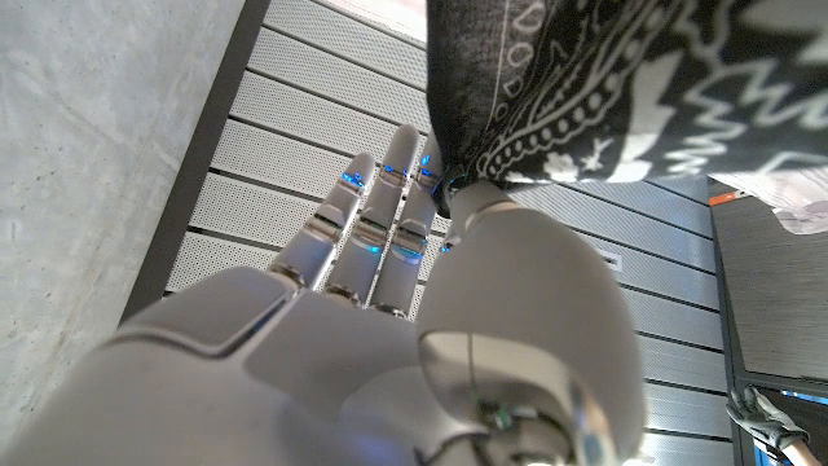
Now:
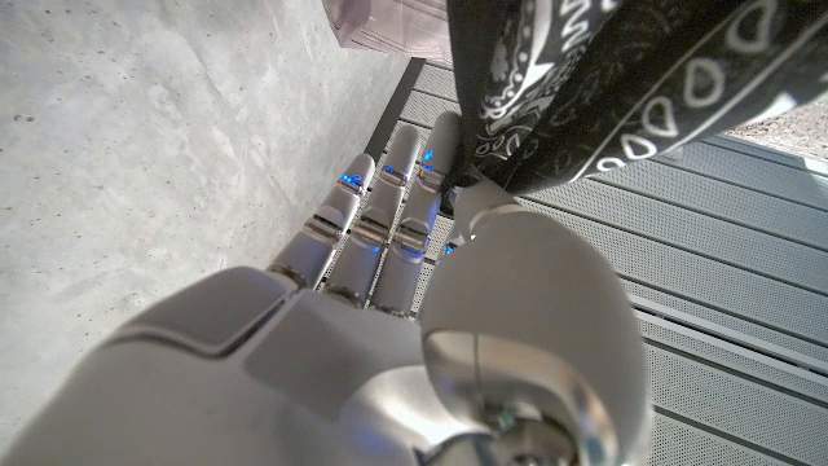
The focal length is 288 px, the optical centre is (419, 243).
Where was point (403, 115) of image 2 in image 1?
[267, 21]
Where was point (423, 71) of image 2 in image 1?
out of view
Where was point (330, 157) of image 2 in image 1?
[165, 77]
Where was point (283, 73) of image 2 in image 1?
out of view
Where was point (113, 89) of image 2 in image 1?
out of view
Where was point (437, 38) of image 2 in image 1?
out of view
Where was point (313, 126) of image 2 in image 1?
[124, 34]
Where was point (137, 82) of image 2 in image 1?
out of view
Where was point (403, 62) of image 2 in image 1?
out of view
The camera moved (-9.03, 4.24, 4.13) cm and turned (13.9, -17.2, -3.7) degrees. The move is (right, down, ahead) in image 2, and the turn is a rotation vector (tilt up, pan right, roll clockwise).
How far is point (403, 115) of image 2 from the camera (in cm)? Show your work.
Match in image 1: (267, 21)
Lens distortion: small, but non-square pixels can throw off triangulation
Estimated depth ~ 139.8 cm
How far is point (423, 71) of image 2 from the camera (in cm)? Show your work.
Match in image 1: out of view, so can't triangulate
Estimated depth ~ 151.7 cm
